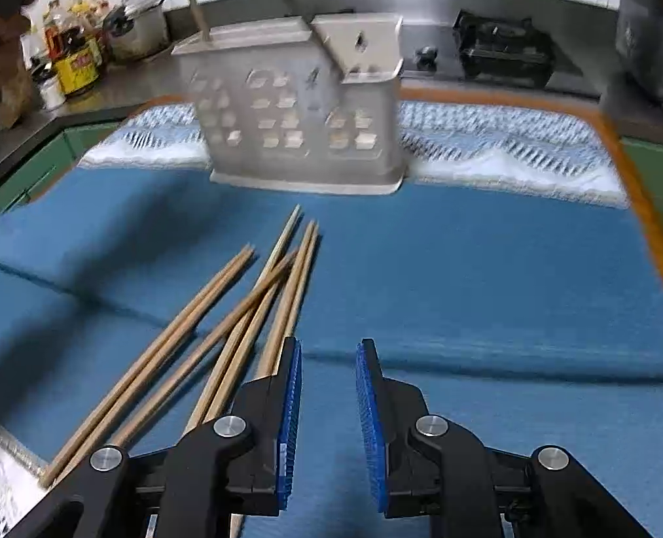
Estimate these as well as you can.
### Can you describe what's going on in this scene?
A black two-fingered gripper is reaching over a table covered with a cloth, where several long, thin sticks lie in a loose pile. A holder with cut-out openings stands behind them with a few utensils in it. In the background there is a kitchen counter with a stove and some bottles.

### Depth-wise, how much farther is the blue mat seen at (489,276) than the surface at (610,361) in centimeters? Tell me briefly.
The range offset of the blue mat seen at (489,276) beyond the surface at (610,361) is 6.9cm.

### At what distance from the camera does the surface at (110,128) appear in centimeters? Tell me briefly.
Along the camera's viewing axis, the surface at (110,128) is 77.8cm out.

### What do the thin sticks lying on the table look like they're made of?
They look like they're made of wood or bamboo.

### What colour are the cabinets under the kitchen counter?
The cabinets are green.

